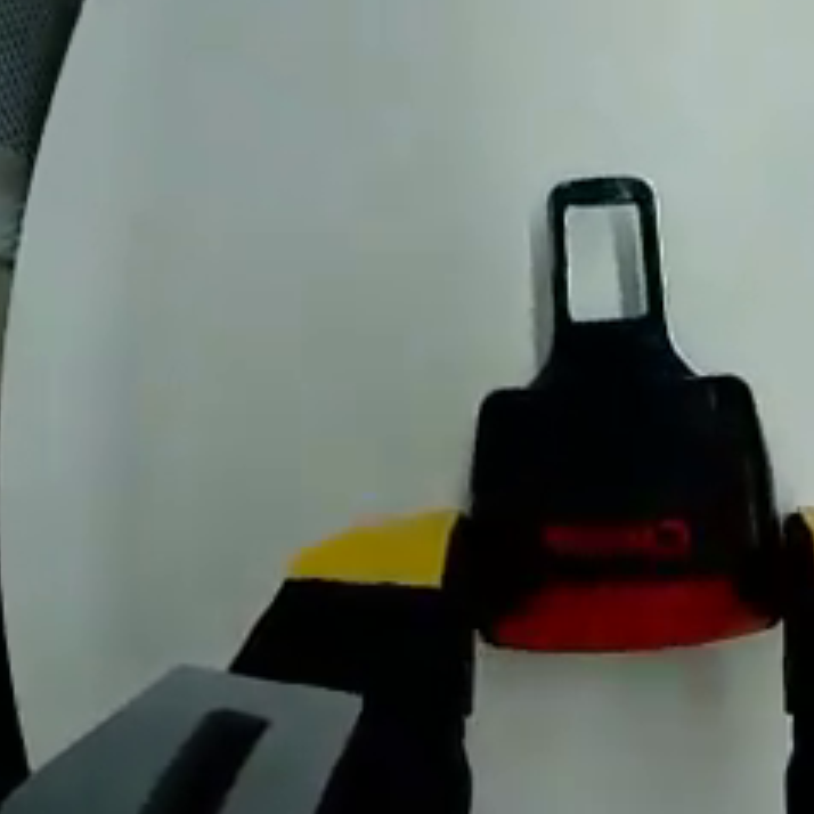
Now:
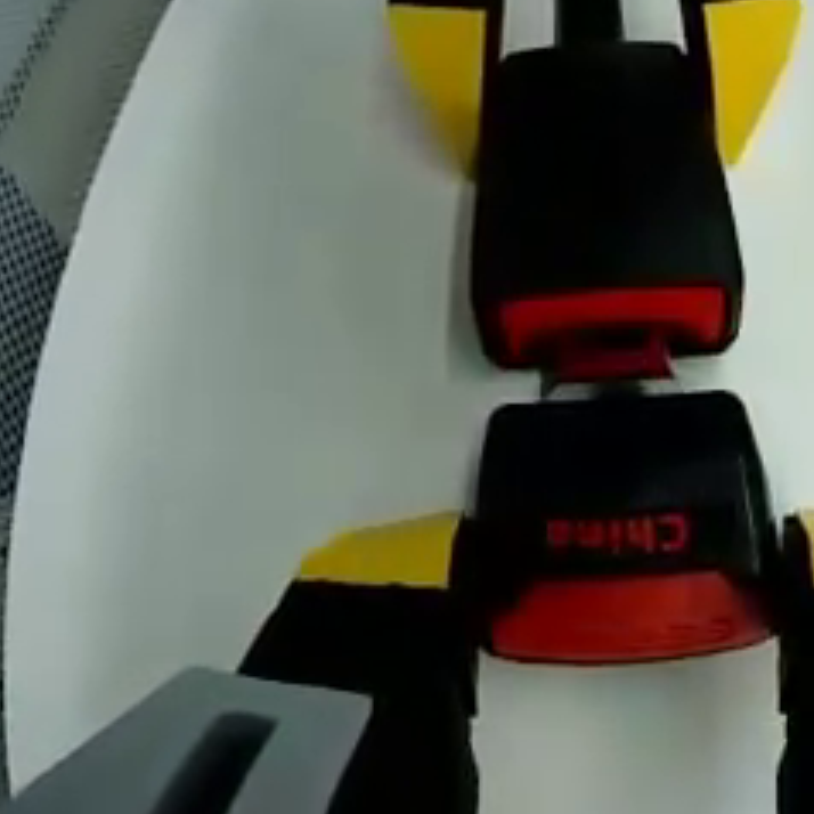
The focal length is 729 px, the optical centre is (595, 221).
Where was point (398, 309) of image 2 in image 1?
out of view
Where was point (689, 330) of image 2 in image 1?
out of view
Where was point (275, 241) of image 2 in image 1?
out of view
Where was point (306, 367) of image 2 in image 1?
out of view
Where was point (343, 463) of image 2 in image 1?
out of view
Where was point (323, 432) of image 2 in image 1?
out of view
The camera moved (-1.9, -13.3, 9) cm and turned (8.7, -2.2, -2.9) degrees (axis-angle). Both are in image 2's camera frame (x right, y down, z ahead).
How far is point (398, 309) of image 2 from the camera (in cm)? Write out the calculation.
In image 1: out of view, so can't triangulate
Estimated depth: about 16.1 cm
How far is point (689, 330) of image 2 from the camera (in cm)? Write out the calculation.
In image 1: out of view, so can't triangulate
Estimated depth: about 13.9 cm
